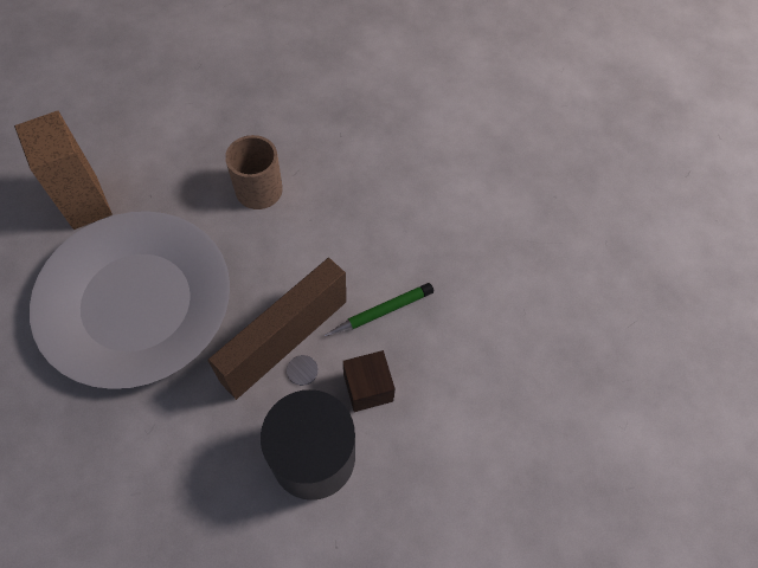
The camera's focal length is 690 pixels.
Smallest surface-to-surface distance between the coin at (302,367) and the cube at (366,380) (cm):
2.0
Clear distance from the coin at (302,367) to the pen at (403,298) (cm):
2.0
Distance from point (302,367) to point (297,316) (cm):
5.2
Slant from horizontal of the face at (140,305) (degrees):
0
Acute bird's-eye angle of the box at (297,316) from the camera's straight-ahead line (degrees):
41
